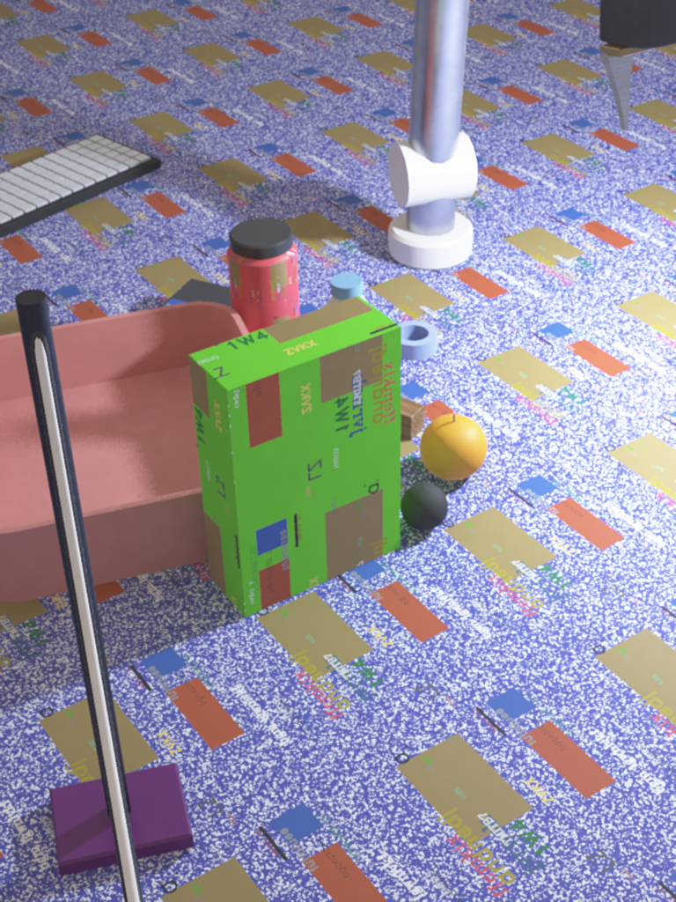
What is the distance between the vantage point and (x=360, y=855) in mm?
985

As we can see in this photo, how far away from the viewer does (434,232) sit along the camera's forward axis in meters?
1.642

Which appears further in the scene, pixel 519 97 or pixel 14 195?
pixel 519 97

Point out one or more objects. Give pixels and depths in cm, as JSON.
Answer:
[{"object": "jar", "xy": [263, 272], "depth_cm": 140.3}, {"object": "box", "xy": [299, 451], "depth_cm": 111.9}]

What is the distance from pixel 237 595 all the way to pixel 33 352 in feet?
1.506

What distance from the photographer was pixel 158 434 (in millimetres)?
1391

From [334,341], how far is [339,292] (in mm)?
230

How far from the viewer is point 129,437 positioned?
54.67 inches

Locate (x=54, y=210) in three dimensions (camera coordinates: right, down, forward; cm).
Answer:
(-35.8, -30.3, 178.2)

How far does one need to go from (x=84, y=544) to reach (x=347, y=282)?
1.780 ft

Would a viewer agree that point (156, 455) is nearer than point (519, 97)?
Yes

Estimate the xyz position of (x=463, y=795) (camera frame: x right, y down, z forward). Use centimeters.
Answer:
(9.1, 25.0, 102.5)

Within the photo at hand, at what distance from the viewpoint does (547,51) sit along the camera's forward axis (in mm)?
2202

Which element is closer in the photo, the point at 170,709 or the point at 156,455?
the point at 170,709

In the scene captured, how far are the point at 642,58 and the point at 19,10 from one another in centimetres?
104.9

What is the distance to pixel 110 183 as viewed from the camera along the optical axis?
1.834m

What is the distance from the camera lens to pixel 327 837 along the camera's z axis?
0.998 metres

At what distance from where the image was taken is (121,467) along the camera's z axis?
4.427 feet
